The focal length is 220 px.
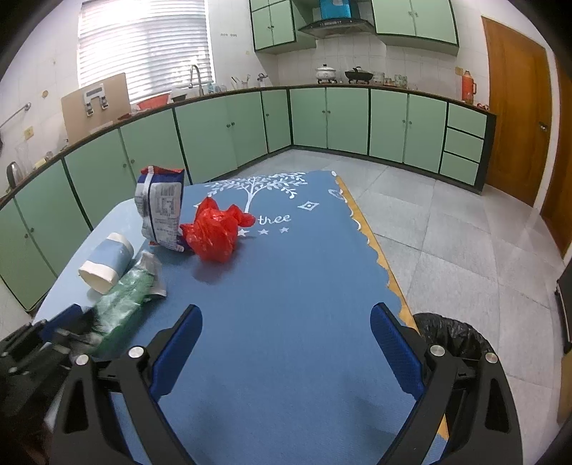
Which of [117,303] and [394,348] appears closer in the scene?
[394,348]

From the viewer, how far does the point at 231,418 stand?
115 millimetres

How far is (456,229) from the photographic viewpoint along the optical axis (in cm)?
104.9

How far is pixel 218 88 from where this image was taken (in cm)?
187.3

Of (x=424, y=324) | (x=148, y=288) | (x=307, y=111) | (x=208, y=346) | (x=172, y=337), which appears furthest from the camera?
(x=307, y=111)

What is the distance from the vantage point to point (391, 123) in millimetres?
1615

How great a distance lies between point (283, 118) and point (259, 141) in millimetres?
469

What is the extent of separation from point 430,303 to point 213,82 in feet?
8.725

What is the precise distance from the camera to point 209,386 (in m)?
0.136

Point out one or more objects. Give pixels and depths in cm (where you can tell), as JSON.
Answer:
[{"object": "blue tablecloth", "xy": [286, 286], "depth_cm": 21.3}, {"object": "brown door", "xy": [518, 107]}, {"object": "black liner", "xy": [450, 336], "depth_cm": 32.6}, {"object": "crumpled red plastic bag", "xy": [214, 233], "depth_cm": 21.1}]

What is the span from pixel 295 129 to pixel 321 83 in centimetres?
64.9

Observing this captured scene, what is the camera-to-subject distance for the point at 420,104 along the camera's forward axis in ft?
4.370

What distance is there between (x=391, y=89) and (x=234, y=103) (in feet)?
4.600

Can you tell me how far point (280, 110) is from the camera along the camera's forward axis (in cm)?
207.7

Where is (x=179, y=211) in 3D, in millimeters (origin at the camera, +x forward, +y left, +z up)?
(227, 122, 37)

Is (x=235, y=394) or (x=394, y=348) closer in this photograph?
(x=394, y=348)

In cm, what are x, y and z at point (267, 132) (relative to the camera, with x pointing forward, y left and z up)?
(206.7, 19.2, 116.2)

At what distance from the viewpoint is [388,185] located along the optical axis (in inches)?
60.14
